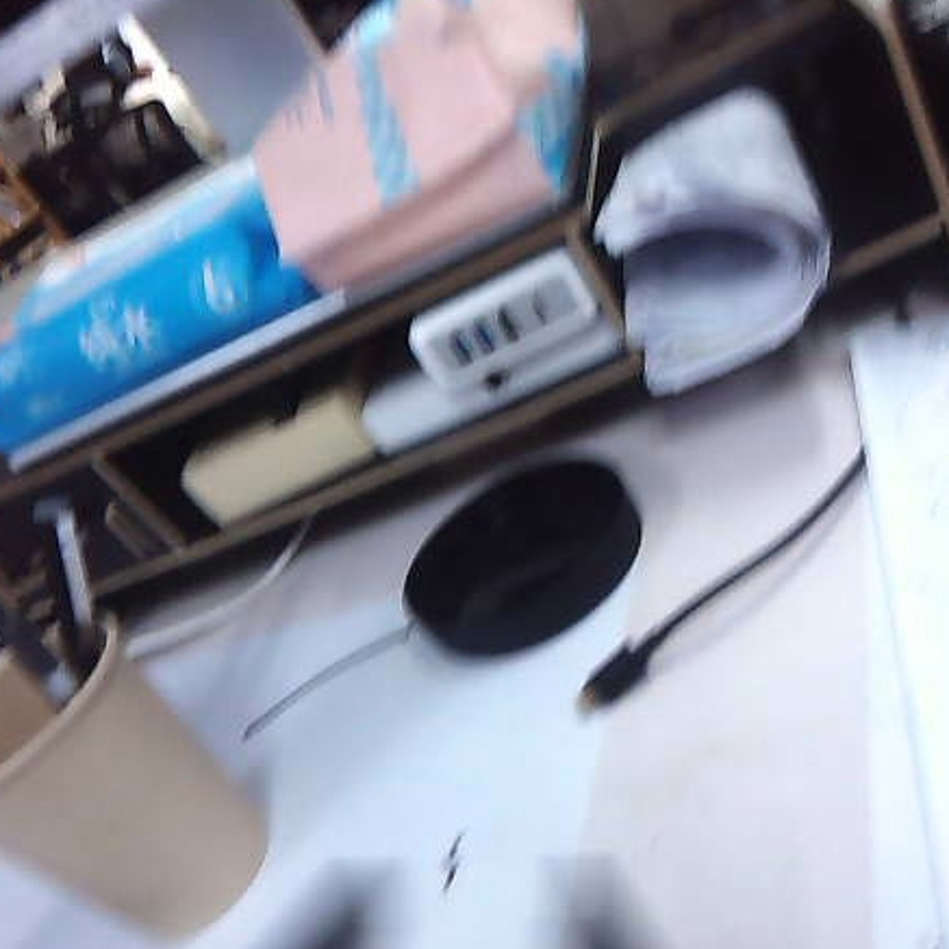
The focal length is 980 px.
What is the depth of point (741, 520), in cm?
35.6
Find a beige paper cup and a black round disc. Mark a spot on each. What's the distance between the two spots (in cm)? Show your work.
Beige paper cup: at (83, 795), depth ≈ 28.9 cm
Black round disc: at (522, 554), depth ≈ 40.6 cm
Offset in the image plane ≈ 13.6 cm
Depth offset = 40.6 − 28.9 = 11.7 cm
Total distance = √(offset in the image plane² + depth offset²) = √(13.6² + 11.7²) = 17.9 cm
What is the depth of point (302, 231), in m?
0.369
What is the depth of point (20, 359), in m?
0.431
